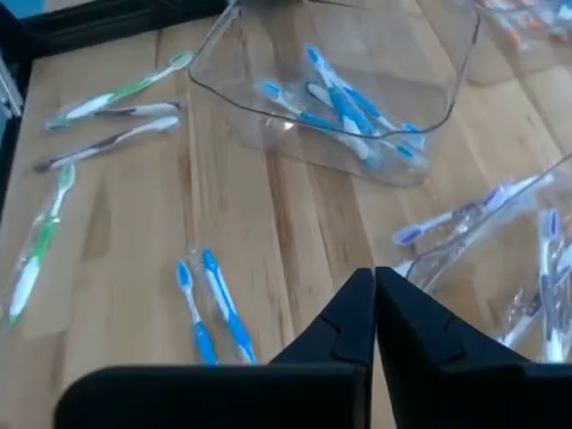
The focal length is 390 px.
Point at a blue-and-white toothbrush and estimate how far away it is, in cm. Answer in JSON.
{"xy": [217, 281], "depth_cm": 37.5}
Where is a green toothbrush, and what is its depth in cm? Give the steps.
Location: (85, 109)
Endpoints: (45, 126), (193, 55)
Size in pixels = sqrt((193 - 45)**2 + (126 - 55)**2) = 164 px
True size ~ 20.7 cm
Depth = focal length * true size / size in pixels = 390 * 20.7 / 164 = 49.2 cm
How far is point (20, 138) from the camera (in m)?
0.489
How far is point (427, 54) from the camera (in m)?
0.484
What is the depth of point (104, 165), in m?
0.457
